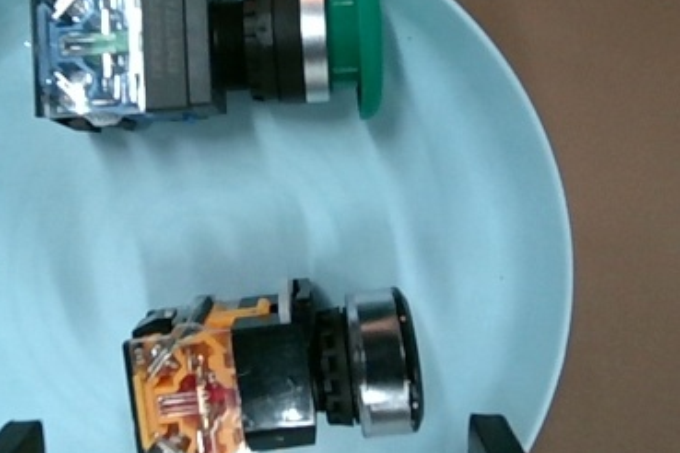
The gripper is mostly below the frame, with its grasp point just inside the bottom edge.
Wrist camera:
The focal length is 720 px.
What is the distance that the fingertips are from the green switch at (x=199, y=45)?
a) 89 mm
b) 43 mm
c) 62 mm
a
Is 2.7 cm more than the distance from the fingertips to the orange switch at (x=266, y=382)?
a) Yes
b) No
a
